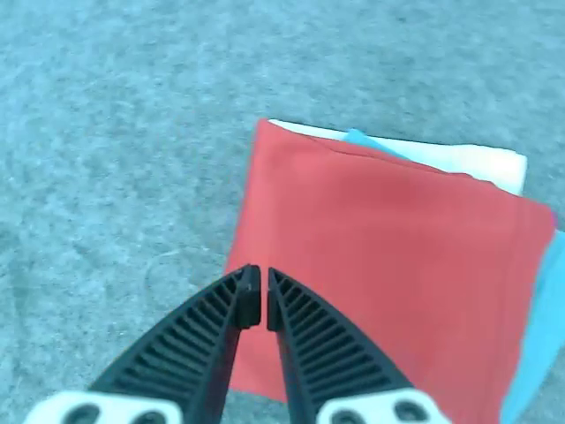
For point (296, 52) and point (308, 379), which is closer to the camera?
point (308, 379)

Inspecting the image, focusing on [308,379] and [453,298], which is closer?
[308,379]

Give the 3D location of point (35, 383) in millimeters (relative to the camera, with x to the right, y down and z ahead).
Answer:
(-144, 104, 238)

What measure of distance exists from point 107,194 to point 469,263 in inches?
8.85

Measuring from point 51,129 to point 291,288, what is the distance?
0.219 m

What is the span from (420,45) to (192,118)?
16.9cm

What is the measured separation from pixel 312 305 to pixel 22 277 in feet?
0.701

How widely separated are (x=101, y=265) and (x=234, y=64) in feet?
0.518

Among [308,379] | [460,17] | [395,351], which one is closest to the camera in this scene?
[308,379]

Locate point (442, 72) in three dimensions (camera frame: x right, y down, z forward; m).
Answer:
(0.116, -0.095, 0.285)

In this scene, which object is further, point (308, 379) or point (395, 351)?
point (395, 351)

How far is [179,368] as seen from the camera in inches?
3.42

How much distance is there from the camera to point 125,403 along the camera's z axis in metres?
0.072

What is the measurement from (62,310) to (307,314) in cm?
19.6

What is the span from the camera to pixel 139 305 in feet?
0.815

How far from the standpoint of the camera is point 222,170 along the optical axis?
0.868ft

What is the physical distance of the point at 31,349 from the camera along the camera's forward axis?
24.0cm

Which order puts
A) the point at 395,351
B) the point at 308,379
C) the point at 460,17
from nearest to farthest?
1. the point at 308,379
2. the point at 395,351
3. the point at 460,17

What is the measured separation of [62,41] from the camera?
0.884 feet

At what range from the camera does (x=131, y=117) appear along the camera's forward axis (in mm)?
266

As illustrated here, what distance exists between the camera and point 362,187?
0.784 ft

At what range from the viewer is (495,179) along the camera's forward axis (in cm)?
26.3

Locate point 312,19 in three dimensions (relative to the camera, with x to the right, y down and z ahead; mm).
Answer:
(24, -132, 284)
